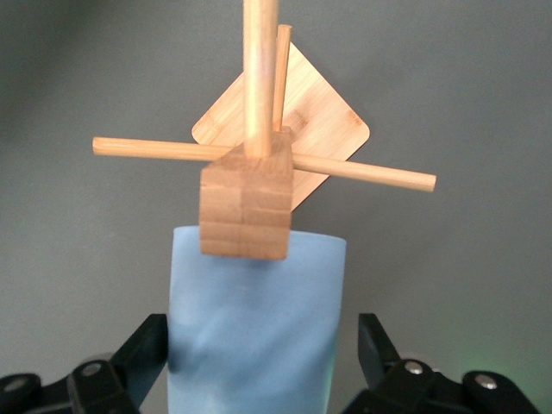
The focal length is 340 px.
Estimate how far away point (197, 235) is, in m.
0.13
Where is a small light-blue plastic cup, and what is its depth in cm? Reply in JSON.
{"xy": [254, 323], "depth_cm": 12.4}
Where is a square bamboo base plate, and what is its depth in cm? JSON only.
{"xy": [329, 129], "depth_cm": 40.8}
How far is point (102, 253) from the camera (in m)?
0.47
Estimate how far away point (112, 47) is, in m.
0.40
